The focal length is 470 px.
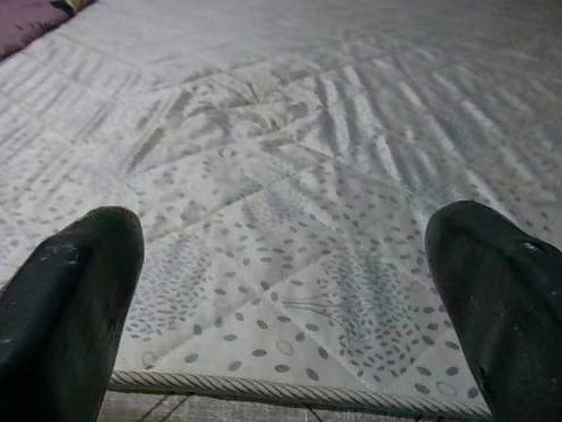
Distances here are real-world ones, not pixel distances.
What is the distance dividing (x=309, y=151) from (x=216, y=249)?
18.8cm

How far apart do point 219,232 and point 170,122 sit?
0.736 feet

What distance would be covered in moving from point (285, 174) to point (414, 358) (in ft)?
0.741

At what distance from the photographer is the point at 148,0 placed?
1.068 m

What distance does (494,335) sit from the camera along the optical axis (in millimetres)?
78

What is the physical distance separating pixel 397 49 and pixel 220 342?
2.282ft

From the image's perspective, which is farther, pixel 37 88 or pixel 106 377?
pixel 37 88

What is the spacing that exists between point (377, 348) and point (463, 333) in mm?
220

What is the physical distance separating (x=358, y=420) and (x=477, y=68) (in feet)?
2.239

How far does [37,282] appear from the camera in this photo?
6.4cm

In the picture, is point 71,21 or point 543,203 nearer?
point 543,203

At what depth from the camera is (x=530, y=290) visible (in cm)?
6.8

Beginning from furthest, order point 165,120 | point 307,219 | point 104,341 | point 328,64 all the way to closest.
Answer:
1. point 328,64
2. point 165,120
3. point 307,219
4. point 104,341

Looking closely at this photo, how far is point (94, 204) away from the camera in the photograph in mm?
407

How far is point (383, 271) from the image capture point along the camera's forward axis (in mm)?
356

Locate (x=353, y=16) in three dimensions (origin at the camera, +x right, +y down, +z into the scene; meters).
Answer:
(0.161, -0.431, 1.027)

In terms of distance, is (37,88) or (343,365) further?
(37,88)

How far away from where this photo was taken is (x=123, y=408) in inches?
10.27

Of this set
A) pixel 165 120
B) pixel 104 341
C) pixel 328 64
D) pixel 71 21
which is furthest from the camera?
pixel 71 21

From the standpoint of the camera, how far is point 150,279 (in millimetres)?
333

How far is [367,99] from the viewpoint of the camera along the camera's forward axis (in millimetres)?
638

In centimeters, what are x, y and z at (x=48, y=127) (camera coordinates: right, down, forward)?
(-27.2, -9.7, 52.7)

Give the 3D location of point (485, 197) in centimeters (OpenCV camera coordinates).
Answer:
(19.3, -1.3, 44.7)
